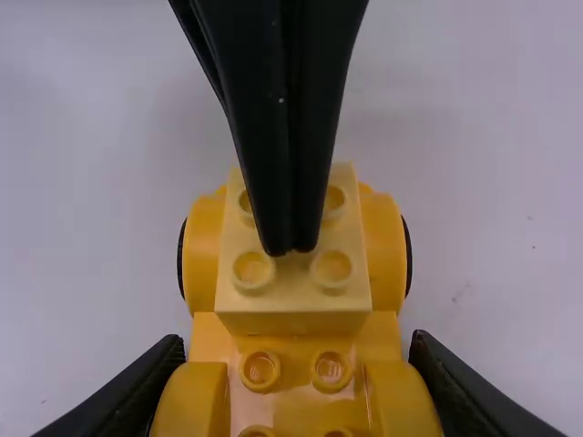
The spot at pixel <304, 382> is how far from the camera?
Answer: 7.9 cm
What's the camera's distance to the pale block?
Answer: 7.1 cm
Where in the image can you see a black wheel?
Answer: <409, 256>
